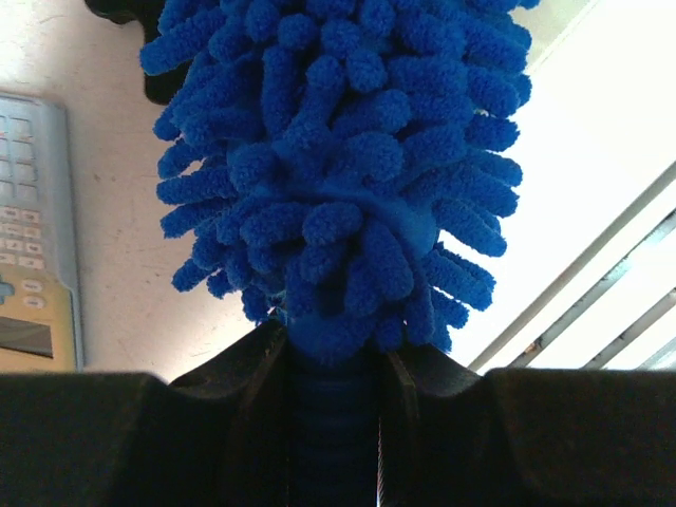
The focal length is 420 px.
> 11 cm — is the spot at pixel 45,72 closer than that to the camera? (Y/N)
N.
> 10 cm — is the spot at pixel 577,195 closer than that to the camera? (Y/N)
N.
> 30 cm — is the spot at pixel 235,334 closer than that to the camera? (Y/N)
Y.
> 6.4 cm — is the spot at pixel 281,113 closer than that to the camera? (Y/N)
N.
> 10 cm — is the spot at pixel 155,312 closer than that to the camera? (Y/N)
N.
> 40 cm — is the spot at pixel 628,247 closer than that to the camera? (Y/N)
Y.
